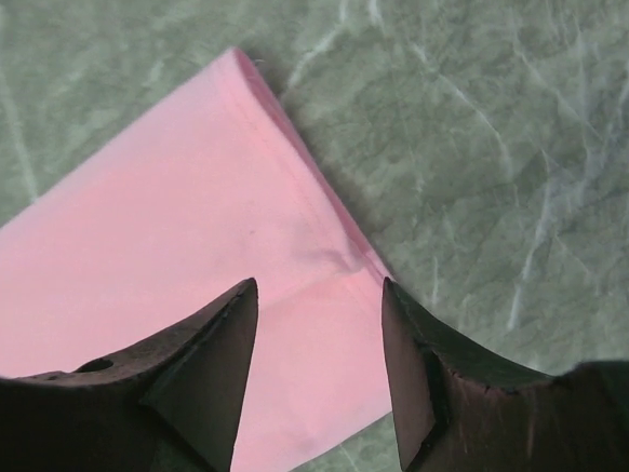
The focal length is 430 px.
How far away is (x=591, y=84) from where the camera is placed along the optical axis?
0.661 ft

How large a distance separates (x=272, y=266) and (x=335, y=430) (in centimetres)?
10.8

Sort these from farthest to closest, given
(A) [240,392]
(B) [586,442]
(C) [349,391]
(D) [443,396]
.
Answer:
1. (C) [349,391]
2. (A) [240,392]
3. (D) [443,396]
4. (B) [586,442]

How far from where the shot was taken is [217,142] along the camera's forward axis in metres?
0.236

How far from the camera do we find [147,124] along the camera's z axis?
0.239 metres

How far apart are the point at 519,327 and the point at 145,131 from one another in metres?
0.234

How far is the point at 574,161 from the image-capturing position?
0.209m

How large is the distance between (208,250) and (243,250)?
22mm

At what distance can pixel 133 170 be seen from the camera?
247 mm

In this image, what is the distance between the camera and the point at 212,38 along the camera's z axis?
0.228 metres

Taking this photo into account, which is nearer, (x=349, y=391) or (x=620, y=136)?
(x=620, y=136)

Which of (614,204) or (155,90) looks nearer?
(614,204)

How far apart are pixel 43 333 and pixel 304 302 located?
0.565ft

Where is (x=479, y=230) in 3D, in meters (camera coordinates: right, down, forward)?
(0.088, -0.003, 0.222)

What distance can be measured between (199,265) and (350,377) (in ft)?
0.363

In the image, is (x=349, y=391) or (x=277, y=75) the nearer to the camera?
(x=277, y=75)

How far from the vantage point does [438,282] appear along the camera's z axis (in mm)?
230

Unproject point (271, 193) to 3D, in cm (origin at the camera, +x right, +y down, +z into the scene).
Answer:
(-2.3, -2.3, 23.6)

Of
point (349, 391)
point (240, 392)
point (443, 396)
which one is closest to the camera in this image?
point (443, 396)

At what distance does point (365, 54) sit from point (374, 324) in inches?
5.74

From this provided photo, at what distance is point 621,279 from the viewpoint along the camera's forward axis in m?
0.214

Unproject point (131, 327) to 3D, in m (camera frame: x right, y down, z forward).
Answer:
(-0.113, 0.057, 0.266)

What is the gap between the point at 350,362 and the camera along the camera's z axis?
0.246 m
